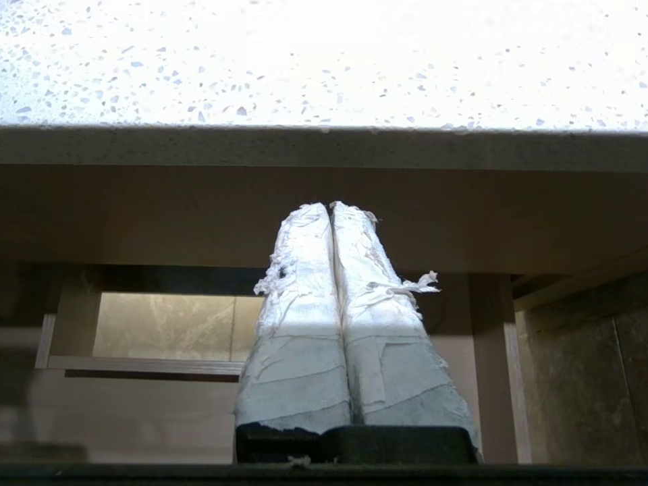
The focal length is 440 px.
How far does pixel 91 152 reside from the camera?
8.04 inches

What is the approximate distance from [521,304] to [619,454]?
8.79 inches

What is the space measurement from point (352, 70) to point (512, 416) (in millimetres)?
528

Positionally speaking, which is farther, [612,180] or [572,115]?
[612,180]

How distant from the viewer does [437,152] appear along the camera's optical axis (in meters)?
0.21

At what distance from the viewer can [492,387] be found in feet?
2.06

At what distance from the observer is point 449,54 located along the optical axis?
0.21 metres

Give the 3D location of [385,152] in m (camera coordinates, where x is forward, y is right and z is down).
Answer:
(0.208, 0.029, -0.042)

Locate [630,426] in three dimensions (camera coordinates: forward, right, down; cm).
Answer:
(52.8, 35.6, 21.4)

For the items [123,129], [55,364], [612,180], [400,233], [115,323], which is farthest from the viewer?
[115,323]

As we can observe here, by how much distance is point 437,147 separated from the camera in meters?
0.20

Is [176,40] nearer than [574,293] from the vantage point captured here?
Yes

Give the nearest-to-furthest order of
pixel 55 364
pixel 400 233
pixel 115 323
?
pixel 400 233 → pixel 55 364 → pixel 115 323

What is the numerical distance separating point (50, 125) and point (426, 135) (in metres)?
0.17

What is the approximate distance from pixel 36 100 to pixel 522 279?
0.60 m

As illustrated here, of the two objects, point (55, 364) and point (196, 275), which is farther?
point (196, 275)

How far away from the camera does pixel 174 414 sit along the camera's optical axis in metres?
0.64

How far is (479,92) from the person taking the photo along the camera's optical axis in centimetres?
20.2

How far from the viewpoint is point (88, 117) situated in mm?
189

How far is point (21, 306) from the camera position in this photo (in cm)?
66.6

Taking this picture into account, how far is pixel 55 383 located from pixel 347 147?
665mm

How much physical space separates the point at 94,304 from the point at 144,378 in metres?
0.15

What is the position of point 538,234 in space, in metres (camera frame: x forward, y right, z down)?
(0.361, 0.172, -0.007)
